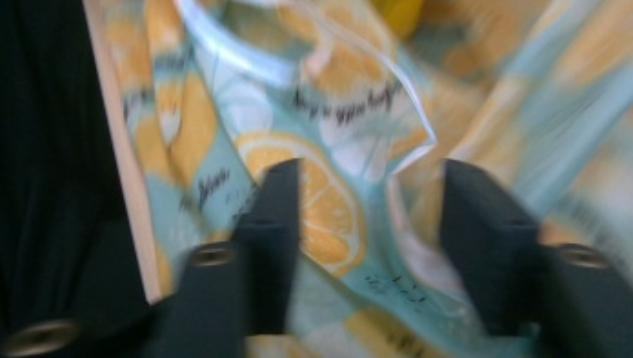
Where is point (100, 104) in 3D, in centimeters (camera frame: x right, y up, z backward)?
(-14.5, 5.0, -27.1)

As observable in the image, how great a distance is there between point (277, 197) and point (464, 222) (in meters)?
0.040

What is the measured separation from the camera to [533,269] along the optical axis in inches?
2.75

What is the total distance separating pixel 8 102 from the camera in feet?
0.825

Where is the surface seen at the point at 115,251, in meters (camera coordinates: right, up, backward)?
(-0.109, -0.040, -0.223)

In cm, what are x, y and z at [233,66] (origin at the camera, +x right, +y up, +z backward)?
(-3.5, 4.8, -16.8)

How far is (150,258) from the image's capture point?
139 mm

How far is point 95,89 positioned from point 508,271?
28.6 cm

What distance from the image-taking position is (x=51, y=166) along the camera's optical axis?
9.71 inches

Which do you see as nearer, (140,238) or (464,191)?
(464,191)

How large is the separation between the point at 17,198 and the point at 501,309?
0.823ft

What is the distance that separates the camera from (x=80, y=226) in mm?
231

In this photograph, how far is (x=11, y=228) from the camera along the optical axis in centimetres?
21.5

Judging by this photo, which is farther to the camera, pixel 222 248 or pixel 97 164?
pixel 97 164

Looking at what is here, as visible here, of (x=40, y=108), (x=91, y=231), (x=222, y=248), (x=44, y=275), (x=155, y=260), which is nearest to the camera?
(x=222, y=248)

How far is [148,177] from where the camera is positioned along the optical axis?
0.158 m

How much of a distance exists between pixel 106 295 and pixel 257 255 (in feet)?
0.534

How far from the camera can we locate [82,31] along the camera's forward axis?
0.942 ft

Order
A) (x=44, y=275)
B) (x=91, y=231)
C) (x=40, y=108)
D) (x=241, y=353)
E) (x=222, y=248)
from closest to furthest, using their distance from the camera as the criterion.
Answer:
(x=241, y=353) → (x=222, y=248) → (x=44, y=275) → (x=91, y=231) → (x=40, y=108)

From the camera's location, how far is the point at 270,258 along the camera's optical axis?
7.5 cm

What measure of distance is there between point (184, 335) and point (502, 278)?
5.4 cm

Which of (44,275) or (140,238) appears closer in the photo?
(140,238)
